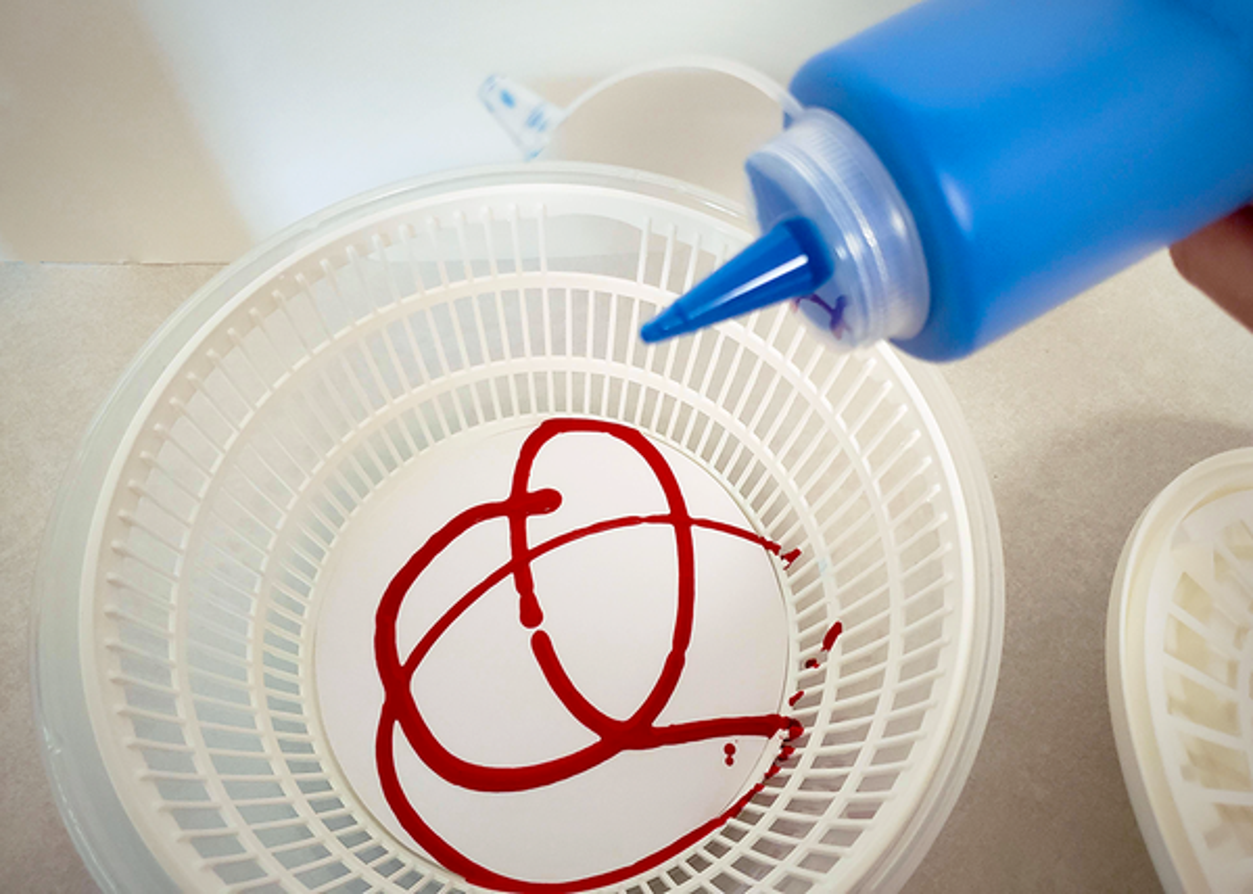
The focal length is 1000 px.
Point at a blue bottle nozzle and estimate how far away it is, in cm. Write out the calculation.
Location: (750, 280)
Endpoints: (642, 337), (821, 243)
Size in pixels = √((821 − 642)² + (337 − 243)²) = 202 px
Actual size ≈ 3.6 cm
Depth = focal length × actual size / size in pixels = 1000 × 3.6 / 202 = 17.8 cm
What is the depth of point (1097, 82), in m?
0.168
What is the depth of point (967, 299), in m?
0.168
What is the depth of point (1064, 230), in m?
0.168
